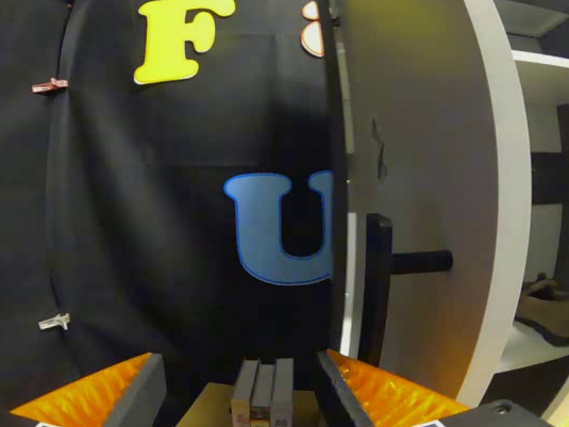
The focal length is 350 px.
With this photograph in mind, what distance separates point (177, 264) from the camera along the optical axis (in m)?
0.860

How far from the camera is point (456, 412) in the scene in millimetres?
80

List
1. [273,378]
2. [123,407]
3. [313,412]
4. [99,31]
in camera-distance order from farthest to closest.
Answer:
1. [99,31]
2. [313,412]
3. [273,378]
4. [123,407]

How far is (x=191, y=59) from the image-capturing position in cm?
81.4

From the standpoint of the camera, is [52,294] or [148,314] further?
[148,314]

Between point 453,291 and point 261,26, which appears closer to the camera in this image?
point 453,291

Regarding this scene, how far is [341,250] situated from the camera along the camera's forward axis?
0.366 metres

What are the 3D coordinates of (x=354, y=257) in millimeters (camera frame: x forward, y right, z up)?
(368, 78, -55)

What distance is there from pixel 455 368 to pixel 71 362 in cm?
99.5

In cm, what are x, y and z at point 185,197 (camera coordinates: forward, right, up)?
(85.2, -25.5, 4.6)

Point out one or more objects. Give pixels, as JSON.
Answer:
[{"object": "shoe cabinet", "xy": [550, 76]}, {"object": "low white shelf", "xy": [534, 347]}]

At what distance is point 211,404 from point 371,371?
84.4 centimetres

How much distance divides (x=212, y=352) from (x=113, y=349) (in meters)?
0.293

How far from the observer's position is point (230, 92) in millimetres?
833

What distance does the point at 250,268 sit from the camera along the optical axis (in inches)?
34.69

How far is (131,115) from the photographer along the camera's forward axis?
2.656 feet

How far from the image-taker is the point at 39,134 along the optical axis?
27.42 inches

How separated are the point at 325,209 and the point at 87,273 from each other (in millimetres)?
672
